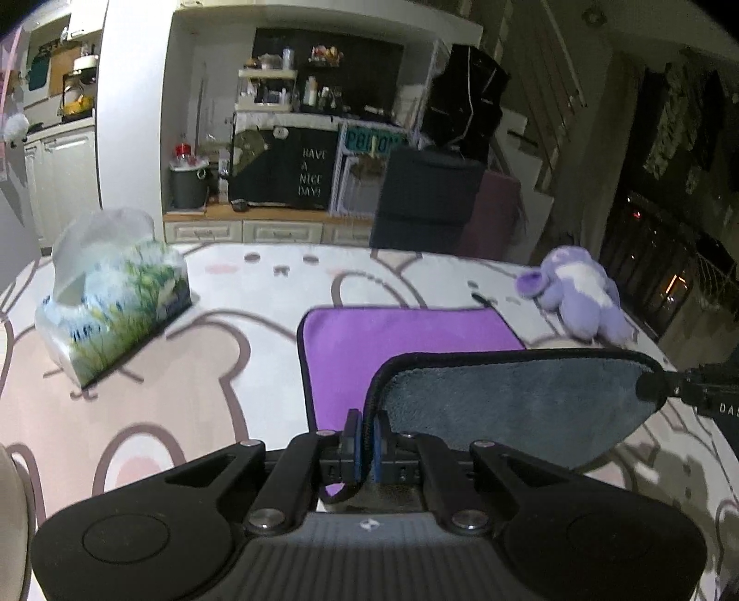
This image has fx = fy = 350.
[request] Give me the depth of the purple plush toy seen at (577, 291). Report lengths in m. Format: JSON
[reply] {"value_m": 0.49}
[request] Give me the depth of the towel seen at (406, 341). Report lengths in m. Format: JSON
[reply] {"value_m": 0.39}
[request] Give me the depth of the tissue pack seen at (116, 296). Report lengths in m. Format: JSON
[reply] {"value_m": 0.26}
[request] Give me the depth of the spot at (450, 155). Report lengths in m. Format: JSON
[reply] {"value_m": 1.79}
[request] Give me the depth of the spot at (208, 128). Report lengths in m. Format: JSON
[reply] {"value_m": 1.80}
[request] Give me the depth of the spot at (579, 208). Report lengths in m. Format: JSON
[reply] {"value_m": 2.59}
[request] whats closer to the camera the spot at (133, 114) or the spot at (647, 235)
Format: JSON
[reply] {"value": "spot at (133, 114)"}
